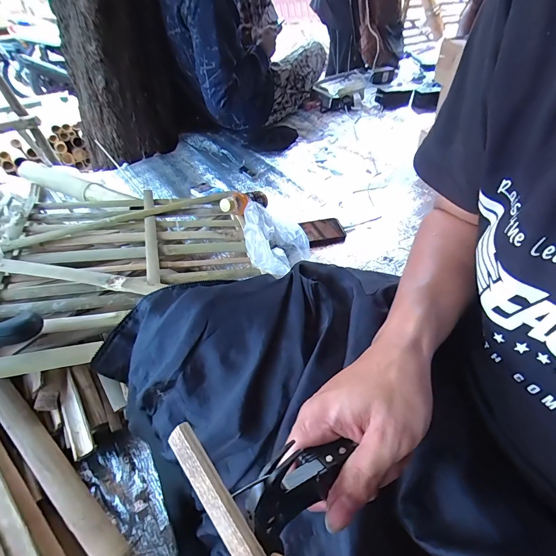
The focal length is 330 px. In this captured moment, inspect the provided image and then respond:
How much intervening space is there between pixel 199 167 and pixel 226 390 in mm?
833

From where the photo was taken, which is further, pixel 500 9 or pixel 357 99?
pixel 357 99

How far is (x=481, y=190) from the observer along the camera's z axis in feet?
0.878

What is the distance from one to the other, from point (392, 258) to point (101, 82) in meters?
0.928

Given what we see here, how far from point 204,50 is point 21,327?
855 millimetres

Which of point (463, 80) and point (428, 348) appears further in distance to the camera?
point (463, 80)

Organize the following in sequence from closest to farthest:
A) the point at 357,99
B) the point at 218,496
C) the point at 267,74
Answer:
the point at 218,496
the point at 267,74
the point at 357,99

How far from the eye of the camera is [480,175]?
0.260 meters

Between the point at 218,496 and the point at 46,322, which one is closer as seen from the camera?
the point at 218,496

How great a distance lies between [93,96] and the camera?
922 millimetres

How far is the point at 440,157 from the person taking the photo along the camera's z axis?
311mm

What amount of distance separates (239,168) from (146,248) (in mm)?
517

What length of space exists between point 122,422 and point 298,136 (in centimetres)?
108.6

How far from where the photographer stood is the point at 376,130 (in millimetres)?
1258

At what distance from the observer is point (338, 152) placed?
44.78 inches

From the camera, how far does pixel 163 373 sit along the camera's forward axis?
37.0cm

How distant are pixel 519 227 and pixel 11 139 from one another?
2.698m

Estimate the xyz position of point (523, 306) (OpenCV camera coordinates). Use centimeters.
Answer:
(18.0, 2.1, 24.1)

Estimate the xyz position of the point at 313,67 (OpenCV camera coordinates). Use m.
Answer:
(0.148, -0.878, 1.371)

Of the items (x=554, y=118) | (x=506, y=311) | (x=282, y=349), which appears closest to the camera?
(x=554, y=118)

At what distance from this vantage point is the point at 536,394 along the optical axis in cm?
25.8

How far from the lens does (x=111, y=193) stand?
0.851 metres

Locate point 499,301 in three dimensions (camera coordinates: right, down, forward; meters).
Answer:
(0.170, 0.018, 0.252)
